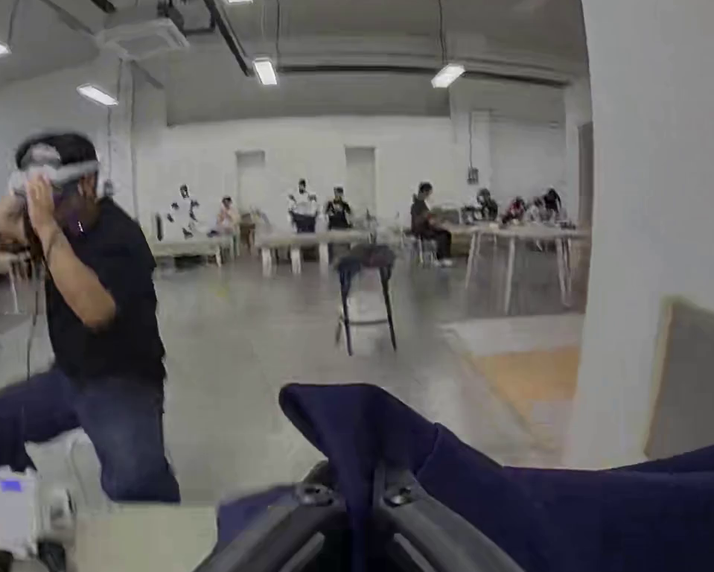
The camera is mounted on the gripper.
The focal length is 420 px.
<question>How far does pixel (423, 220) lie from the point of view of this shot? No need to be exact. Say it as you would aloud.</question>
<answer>twenty-two feet</answer>
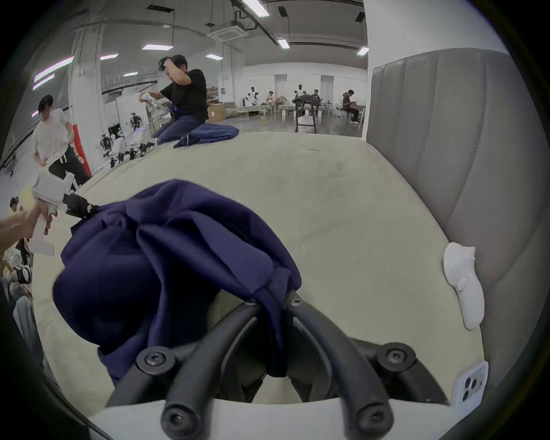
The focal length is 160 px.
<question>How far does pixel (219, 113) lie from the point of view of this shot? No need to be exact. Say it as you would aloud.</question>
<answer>twenty feet</answer>
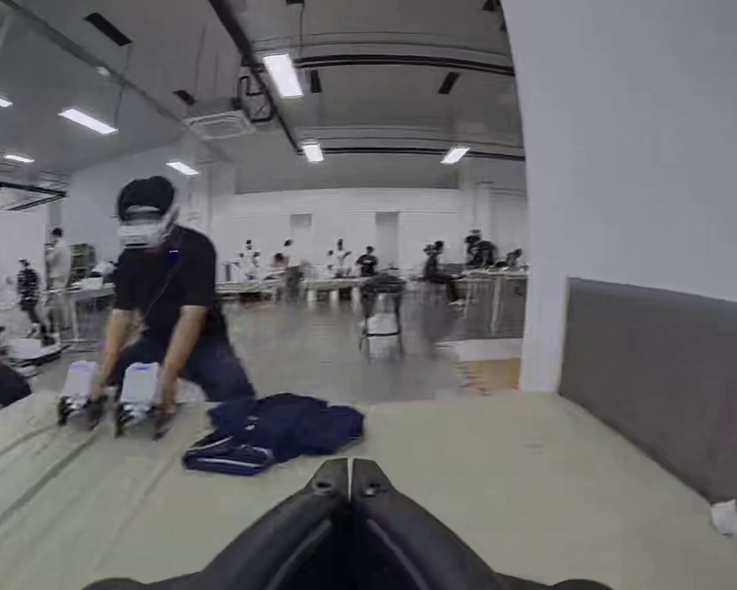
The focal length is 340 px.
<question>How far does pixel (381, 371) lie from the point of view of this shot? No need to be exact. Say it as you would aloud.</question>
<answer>nine feet</answer>
